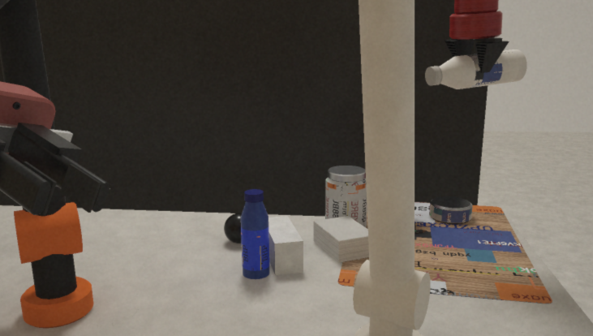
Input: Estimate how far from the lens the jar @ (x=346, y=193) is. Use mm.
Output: About 1003 mm
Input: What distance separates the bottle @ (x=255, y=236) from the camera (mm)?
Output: About 824 mm
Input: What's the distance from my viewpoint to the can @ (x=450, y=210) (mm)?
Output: About 1065 mm
